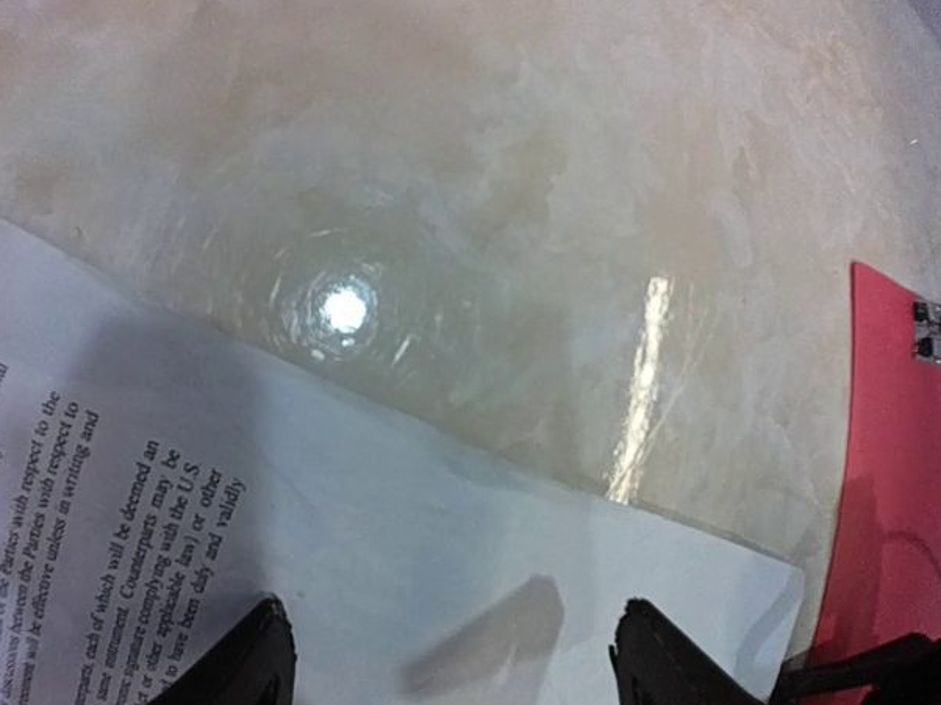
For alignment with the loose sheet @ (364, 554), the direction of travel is left.
